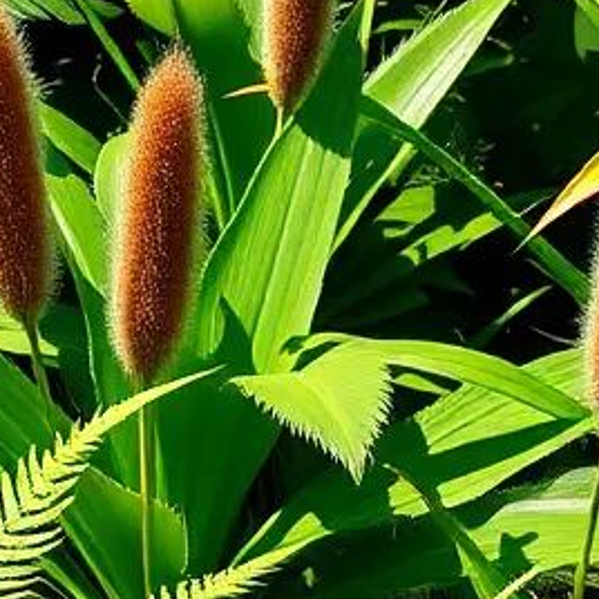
Is the broad green leaf seen at column 260, row 305 small enough across to fit a 0.03 m opening? (yes/no)
Answer: no
how far away is the broad green leaf seen at column 260, row 305 from the camera in this shot
(in meters)
Answer: around 1.35 m
